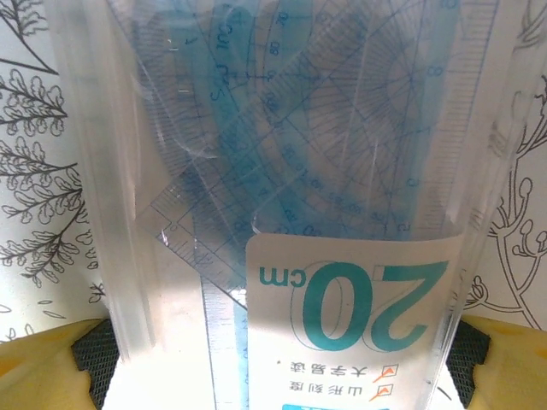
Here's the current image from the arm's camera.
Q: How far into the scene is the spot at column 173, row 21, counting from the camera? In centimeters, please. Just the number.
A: 6.1
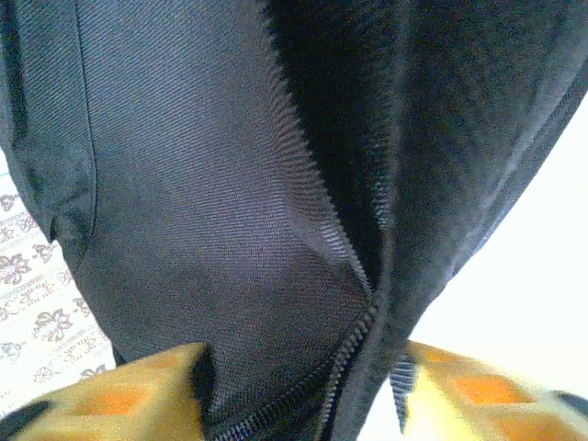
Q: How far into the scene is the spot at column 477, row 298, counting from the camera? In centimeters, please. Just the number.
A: 21.2
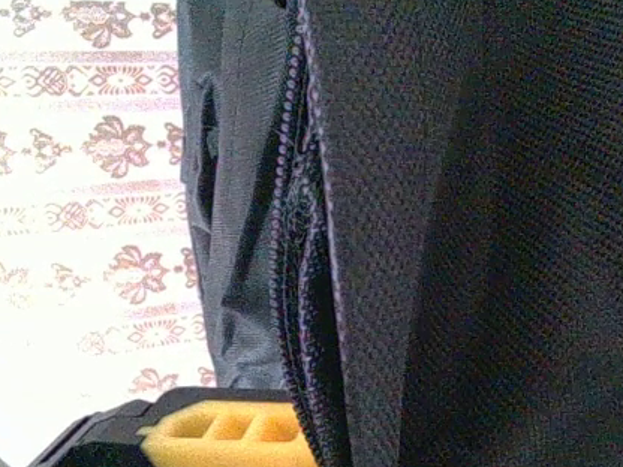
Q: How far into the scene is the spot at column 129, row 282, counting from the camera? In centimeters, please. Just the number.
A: 67.5
